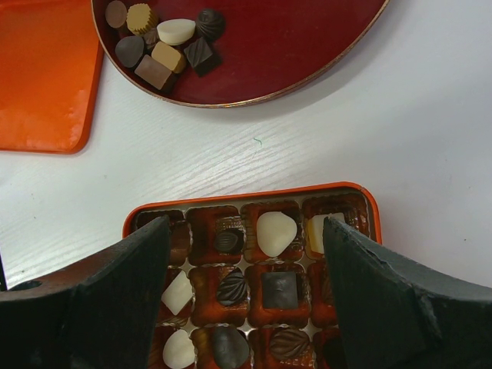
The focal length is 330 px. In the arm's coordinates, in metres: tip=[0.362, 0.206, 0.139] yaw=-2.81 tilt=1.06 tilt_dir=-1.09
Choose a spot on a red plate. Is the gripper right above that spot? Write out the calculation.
Red plate: pixel (287, 38)
Spot straight below the gripper: (282, 229)
Error right in the image ≈ 0.005 m
Error up in the image ≈ 0.168 m
Image right, in the arm's axes = (cos(yaw), sin(yaw)) = (cos(-2.81), sin(-2.81)) = (-0.946, -0.326)
Image up, in the arm's axes = (-sin(yaw), cos(yaw)) = (0.326, -0.946)
Move = error right * image right + error up * image up = 0.005 * (-0.946, -0.326) + 0.168 * (0.326, -0.946) = (0.050, -0.161) m
New position = tip + move = (0.362, 0.206) + (0.050, -0.161) = (0.412, 0.045) m
Distance to move = sqrt(0.050^2 + (-0.161)^2) = 0.169 m
Lined up (within 0.02 m)? 0.169 >= 0.02, so no
